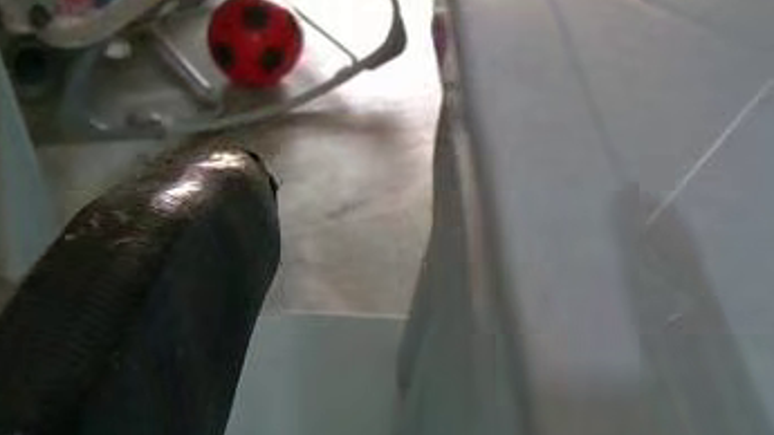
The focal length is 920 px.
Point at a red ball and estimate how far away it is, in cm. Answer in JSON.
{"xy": [254, 41], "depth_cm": 134.8}
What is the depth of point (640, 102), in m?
0.245
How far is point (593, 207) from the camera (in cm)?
20.6
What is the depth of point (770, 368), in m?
0.172
